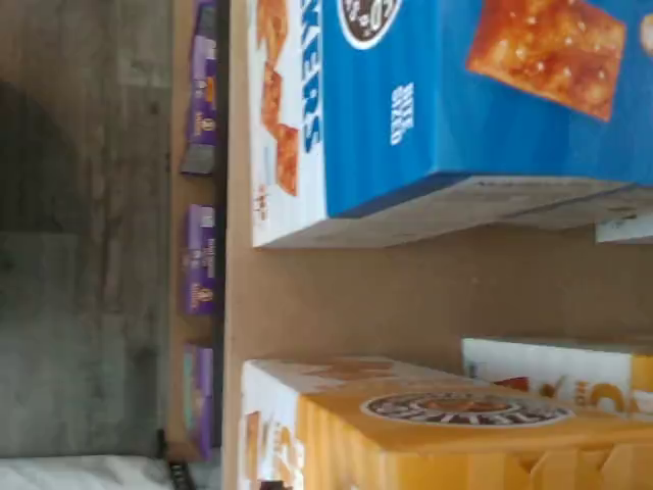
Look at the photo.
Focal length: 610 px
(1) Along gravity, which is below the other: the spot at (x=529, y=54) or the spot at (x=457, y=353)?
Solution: It's the spot at (x=457, y=353).
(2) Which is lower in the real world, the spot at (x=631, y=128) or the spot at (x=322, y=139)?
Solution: The spot at (x=322, y=139) is lower.
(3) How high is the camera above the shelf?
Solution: It's 12.8 in up.
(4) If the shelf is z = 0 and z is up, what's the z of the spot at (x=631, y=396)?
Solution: Its height is 5.1 in.
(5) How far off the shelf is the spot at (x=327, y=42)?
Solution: It's 5.5 in up.
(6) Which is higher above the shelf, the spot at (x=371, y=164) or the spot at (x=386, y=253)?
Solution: It's the spot at (x=371, y=164).
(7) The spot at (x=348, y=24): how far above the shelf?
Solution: Its height is 6.2 in.
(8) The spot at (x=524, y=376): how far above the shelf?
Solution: It's 2.4 in up.
